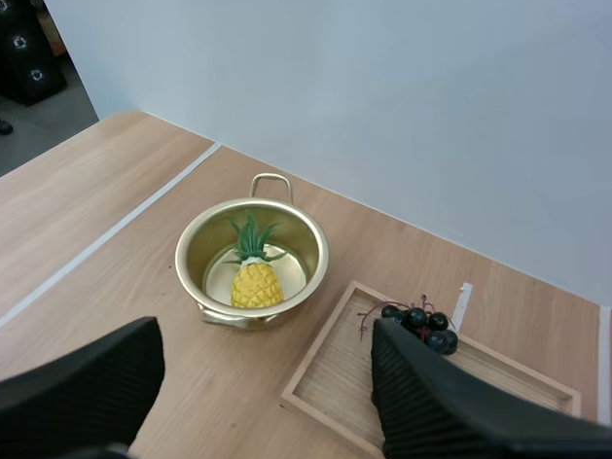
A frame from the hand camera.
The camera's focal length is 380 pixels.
Question: How much distance separates the camera from the pot at 252,255? Answer in mm. Number only.
Answer: 440

Question: How much distance separates the camera from the point at 7,178? Answer in mm. Number only.
Answer: 574

Question: How much distance separates the camera from the point at 361,394? Answer in mm. Number only.
Answer: 378

Question: How much distance separates the camera from the point at 513,325? Answer in mm. Number only.
Answer: 448

Question: How much distance separates the camera from the point at 142,35? Answer in mm. Number only.
Answer: 577

Question: How much distance separates the camera from the point at 280,368? Answer in mm. Number only.
Answer: 402

Question: how far between the pot at 252,255 and the point at 142,35
Answer in mm. Number only.
Answer: 401

